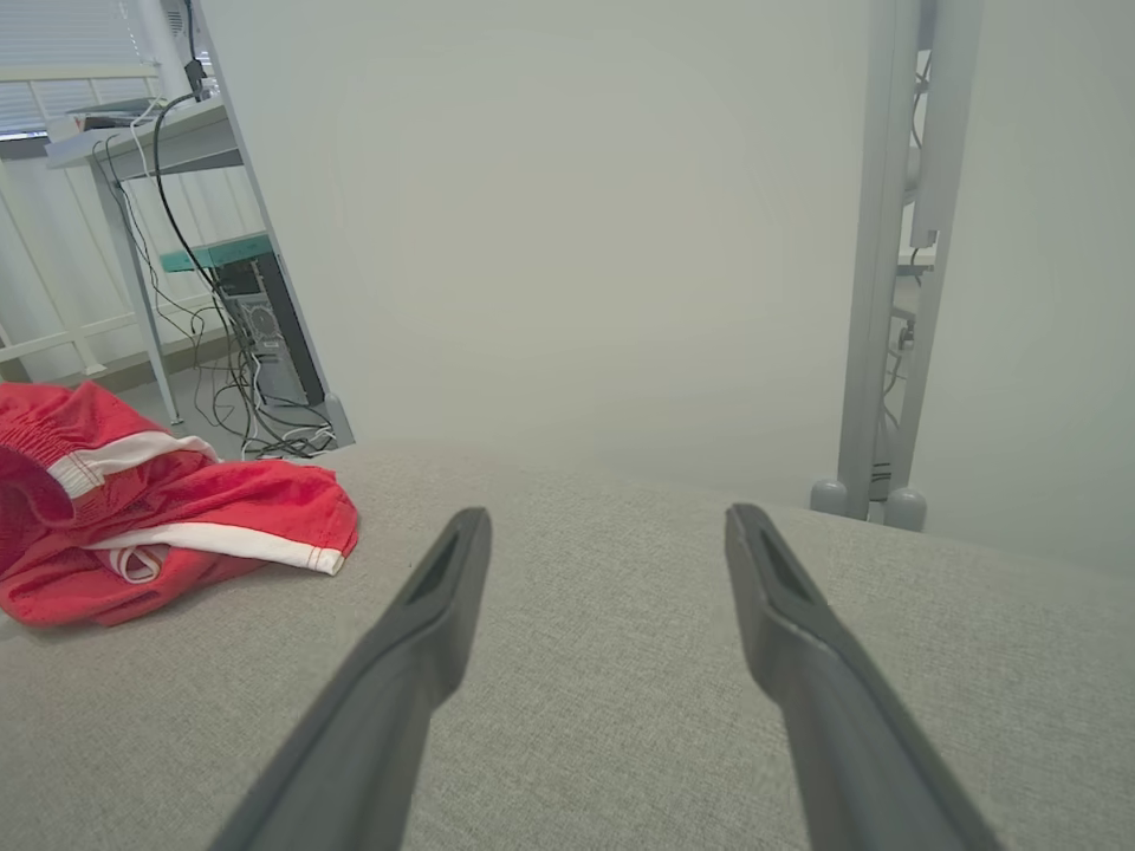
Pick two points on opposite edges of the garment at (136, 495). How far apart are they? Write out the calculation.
Real span ~ 12.7 cm
Edges: (135, 412), (138, 615)
Span in pixels = sqrt((138 - 135)**2 + (615 - 412)**2) = 203 px
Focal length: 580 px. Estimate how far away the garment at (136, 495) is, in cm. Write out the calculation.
Distance from the camera = focal length * real span / span in pixels = 580 * 12.7 / 203 = 36.3 cm
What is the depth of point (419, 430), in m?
1.05
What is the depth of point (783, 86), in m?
0.50
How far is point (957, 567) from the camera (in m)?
0.33
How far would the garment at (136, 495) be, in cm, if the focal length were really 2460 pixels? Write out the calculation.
Distance from the camera = focal length * real span / span in pixels = 2460 * 12.7 / 203 = 153.9 cm
